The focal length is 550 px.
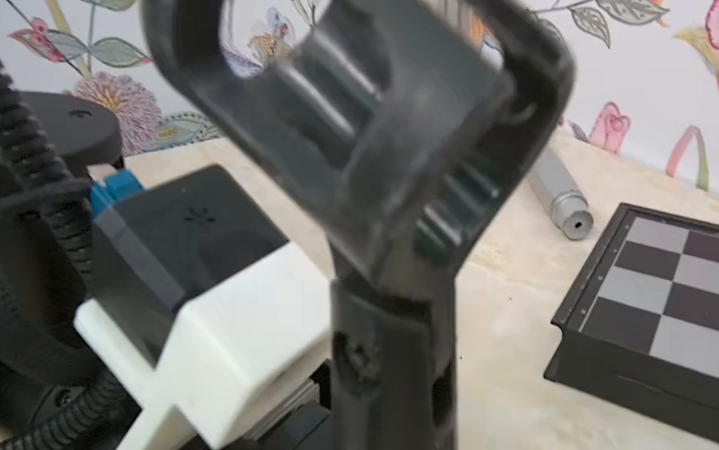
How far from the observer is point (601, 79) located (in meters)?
0.608

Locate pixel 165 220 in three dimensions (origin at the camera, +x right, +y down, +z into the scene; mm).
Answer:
(-38, 0, 120)

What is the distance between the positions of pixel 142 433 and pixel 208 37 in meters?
0.093

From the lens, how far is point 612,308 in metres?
0.282

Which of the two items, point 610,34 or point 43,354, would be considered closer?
point 43,354

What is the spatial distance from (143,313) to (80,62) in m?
0.577

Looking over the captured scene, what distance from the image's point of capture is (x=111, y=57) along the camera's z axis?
0.629 metres

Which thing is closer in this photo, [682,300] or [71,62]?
[682,300]

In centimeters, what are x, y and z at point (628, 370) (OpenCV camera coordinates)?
(13.7, 6.9, 25.9)

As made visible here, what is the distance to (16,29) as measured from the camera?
1.938 feet

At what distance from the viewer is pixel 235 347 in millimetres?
105

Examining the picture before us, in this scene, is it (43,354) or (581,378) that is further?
(581,378)

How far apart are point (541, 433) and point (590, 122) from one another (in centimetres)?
46.2

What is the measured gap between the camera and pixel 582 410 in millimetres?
273

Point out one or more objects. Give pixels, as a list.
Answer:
- empty clip [354, 61]

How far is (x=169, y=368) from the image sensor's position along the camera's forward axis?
116 mm

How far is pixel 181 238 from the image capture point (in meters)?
0.117

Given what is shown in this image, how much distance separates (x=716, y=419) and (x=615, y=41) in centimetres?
44.9
